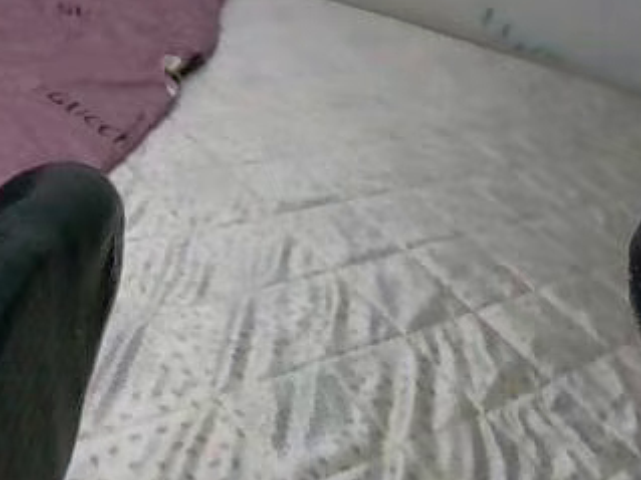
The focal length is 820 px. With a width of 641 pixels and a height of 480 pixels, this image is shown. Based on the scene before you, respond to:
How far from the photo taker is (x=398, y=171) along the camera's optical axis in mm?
924

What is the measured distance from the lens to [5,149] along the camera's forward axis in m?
0.72

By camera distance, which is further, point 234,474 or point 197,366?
point 197,366

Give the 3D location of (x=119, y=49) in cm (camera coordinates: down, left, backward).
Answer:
(-22.1, 23.3, -93.3)

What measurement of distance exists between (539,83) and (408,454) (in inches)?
33.89

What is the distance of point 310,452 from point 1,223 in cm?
50.8

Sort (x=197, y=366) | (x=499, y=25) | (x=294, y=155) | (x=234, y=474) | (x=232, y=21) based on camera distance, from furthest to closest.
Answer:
(x=499, y=25) → (x=232, y=21) → (x=294, y=155) → (x=197, y=366) → (x=234, y=474)

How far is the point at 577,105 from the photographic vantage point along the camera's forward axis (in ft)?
4.14

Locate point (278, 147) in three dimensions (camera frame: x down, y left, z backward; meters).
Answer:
(-0.103, 0.047, -0.900)

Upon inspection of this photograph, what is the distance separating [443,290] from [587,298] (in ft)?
0.54

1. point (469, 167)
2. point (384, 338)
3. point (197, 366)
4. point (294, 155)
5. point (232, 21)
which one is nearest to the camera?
point (197, 366)

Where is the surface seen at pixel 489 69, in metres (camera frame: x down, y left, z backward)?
(-0.272, -0.269, -1.280)

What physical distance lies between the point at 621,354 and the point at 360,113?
43.9 cm

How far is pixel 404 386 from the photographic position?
644mm

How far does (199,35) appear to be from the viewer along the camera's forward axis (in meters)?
1.02

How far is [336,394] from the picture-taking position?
2.023 feet

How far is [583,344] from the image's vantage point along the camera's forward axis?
0.75 metres

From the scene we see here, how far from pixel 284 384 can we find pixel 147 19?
22.96 inches

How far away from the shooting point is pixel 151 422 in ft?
1.81

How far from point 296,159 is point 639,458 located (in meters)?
0.45

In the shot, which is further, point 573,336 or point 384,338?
point 573,336

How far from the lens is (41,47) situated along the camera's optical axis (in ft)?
2.93

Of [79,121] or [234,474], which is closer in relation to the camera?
[234,474]
